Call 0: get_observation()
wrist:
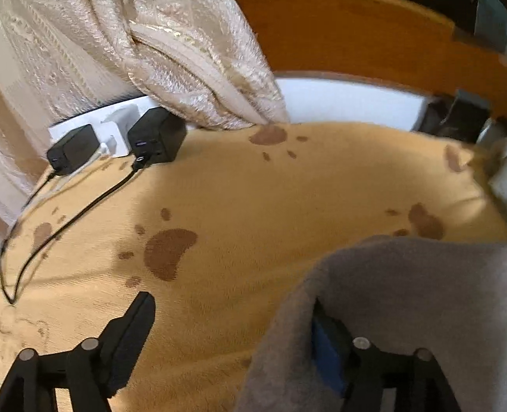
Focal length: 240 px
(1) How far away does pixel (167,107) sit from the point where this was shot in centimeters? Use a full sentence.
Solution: Pixel (167,107) sits 19.1 centimeters from the camera.
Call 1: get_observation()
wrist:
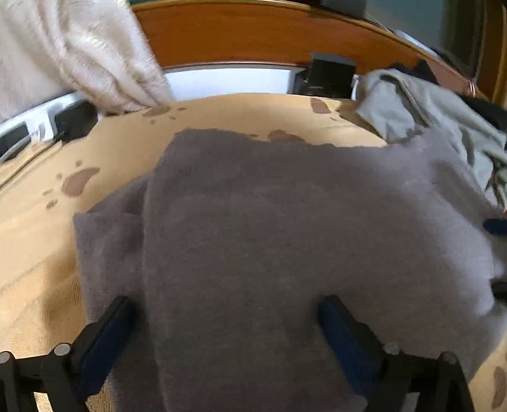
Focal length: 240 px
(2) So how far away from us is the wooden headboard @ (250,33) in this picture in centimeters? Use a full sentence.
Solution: From the viewpoint of this photo, the wooden headboard @ (250,33) is 28.2 centimeters away.
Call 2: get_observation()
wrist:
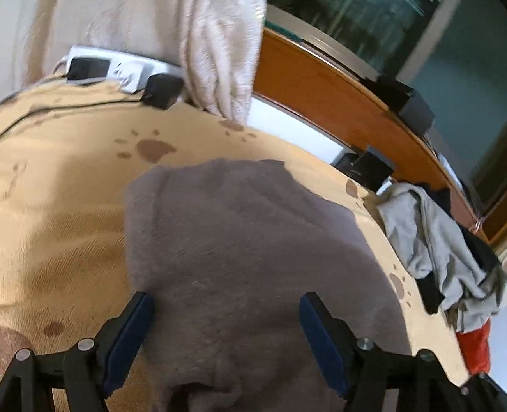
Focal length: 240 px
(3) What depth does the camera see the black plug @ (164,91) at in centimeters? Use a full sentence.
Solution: Along the camera's viewing axis, the black plug @ (164,91) is 27.1 centimeters out.
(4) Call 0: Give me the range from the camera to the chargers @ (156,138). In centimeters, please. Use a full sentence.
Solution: The distance from the camera to the chargers @ (156,138) is 20.1 centimeters.
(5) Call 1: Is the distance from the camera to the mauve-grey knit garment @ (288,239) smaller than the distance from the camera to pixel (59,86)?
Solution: yep
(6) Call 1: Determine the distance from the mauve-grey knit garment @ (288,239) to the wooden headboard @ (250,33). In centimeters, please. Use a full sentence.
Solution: Taking depth into account, the mauve-grey knit garment @ (288,239) and the wooden headboard @ (250,33) are 31.3 centimeters apart.
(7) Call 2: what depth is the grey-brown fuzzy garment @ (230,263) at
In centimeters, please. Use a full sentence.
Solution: The image puts the grey-brown fuzzy garment @ (230,263) at a depth of 13.7 centimeters.
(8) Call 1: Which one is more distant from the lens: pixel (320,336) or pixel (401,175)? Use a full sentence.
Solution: Of pixel (320,336) and pixel (401,175), the one with the larger depth is pixel (401,175).
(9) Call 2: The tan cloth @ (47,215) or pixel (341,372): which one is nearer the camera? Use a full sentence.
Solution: Looking at the tan cloth @ (47,215) and pixel (341,372), the camera sits closer to pixel (341,372).
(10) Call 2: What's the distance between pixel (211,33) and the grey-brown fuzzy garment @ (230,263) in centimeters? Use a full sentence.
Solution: Between pixel (211,33) and the grey-brown fuzzy garment @ (230,263), the distance is 26.7 centimeters.
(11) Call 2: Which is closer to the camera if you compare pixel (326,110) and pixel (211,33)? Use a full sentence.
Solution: Measured from the camera, the closer of pixel (326,110) and pixel (211,33) is pixel (211,33).
